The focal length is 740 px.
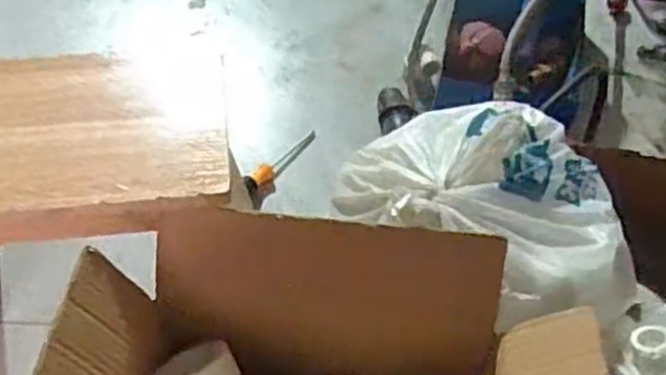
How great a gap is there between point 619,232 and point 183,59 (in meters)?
0.721

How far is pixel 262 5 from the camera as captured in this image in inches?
48.64

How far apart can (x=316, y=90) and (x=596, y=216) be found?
1.664 ft

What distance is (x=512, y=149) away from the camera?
29.18 inches

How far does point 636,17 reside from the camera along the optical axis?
1.219 meters

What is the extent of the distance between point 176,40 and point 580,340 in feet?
2.701

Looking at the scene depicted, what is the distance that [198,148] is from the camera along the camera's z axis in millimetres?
680

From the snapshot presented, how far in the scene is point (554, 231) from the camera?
2.334 feet

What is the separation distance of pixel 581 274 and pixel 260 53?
2.172ft

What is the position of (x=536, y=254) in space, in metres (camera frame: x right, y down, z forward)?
(0.185, 0.061, 0.682)

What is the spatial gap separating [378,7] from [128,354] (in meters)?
0.770

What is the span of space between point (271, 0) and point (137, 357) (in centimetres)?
75.5

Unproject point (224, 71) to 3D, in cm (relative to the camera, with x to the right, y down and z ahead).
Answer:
(-16.8, -17.9, 115.2)

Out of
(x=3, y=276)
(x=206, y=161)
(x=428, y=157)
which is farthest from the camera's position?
(x=3, y=276)

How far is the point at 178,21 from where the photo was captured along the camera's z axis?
47.86 inches

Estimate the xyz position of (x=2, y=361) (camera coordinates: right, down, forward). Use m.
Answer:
(-0.387, 0.203, 0.836)

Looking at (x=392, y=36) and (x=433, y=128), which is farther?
(x=392, y=36)

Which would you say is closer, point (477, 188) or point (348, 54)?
point (477, 188)

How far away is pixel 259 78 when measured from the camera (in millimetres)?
1143

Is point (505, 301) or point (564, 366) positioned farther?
point (505, 301)

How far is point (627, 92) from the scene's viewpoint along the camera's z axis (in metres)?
1.144

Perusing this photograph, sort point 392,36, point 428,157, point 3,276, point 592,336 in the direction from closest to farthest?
1. point 592,336
2. point 428,157
3. point 3,276
4. point 392,36

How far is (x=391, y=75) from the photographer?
43.32 inches
